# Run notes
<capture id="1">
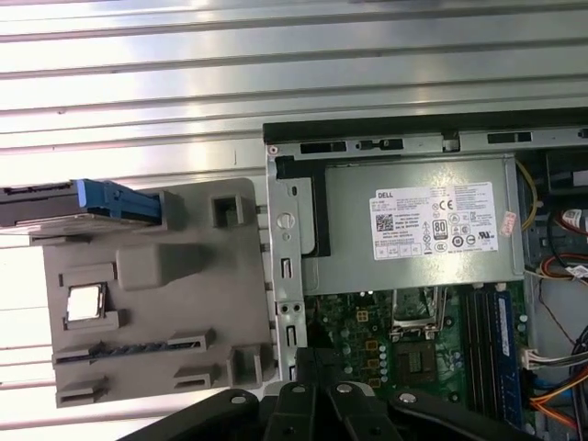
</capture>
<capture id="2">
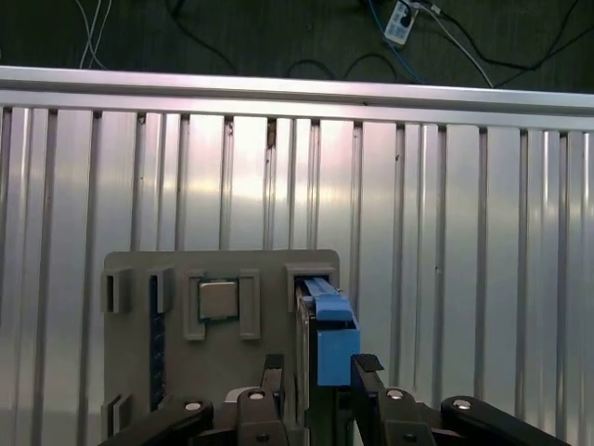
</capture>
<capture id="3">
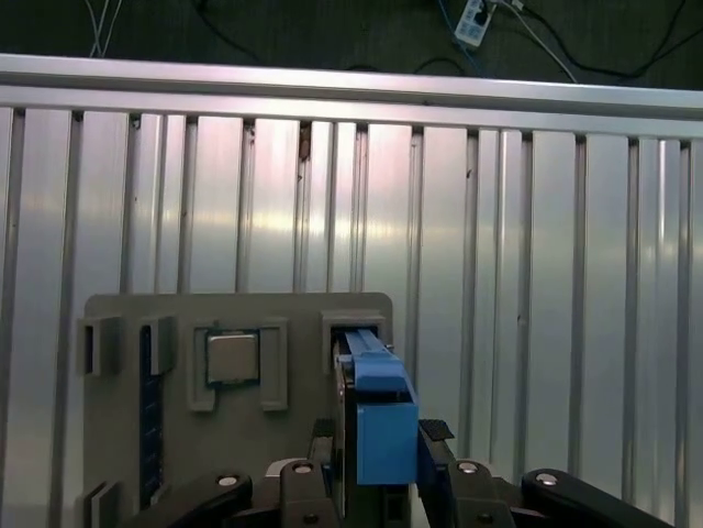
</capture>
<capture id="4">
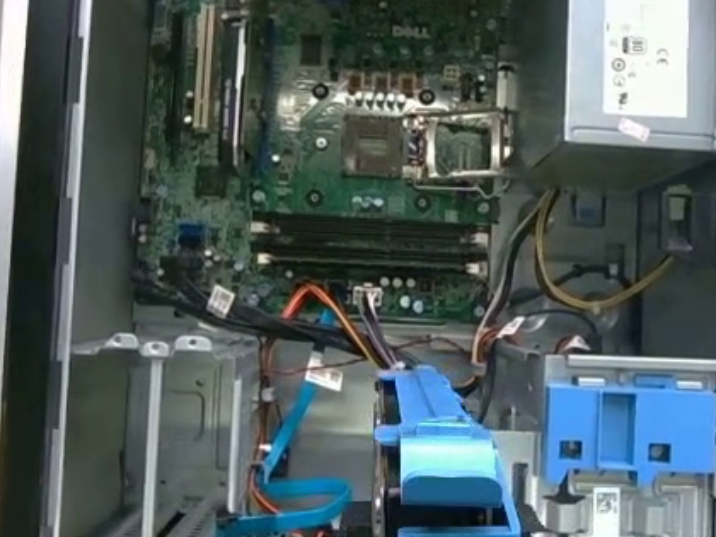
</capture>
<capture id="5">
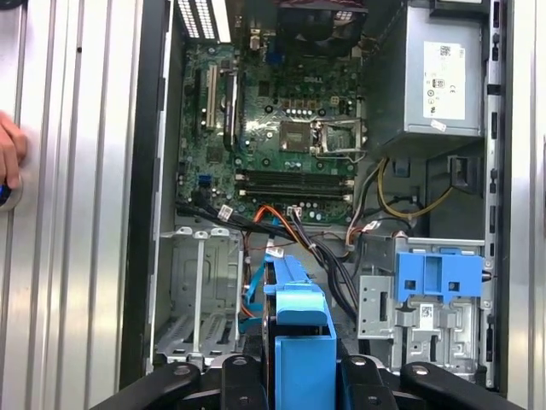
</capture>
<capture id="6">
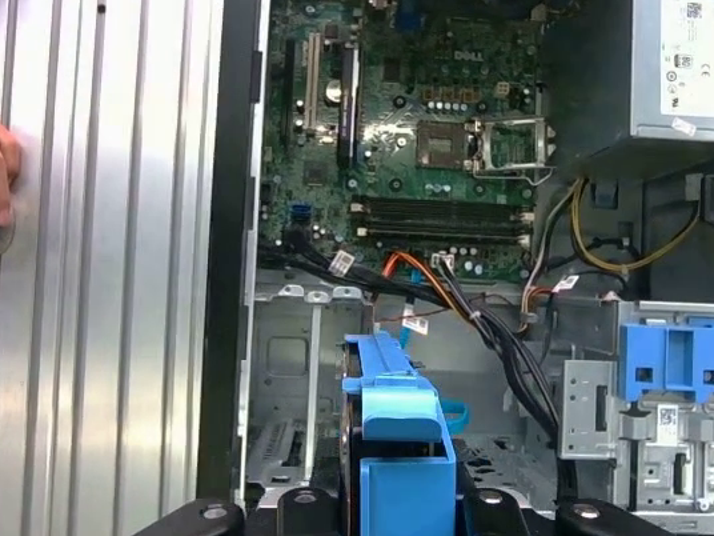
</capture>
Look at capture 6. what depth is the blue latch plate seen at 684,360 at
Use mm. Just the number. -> 324
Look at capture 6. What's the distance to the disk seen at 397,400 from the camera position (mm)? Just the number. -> 123
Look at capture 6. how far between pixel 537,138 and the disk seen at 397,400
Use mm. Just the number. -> 389
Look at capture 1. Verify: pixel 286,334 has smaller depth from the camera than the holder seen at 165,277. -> yes
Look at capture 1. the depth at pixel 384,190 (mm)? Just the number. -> 221
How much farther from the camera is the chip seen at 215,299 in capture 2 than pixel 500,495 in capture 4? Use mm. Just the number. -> 195
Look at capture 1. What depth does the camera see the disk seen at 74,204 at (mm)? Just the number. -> 219
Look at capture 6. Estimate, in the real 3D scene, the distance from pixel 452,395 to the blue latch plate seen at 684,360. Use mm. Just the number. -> 206
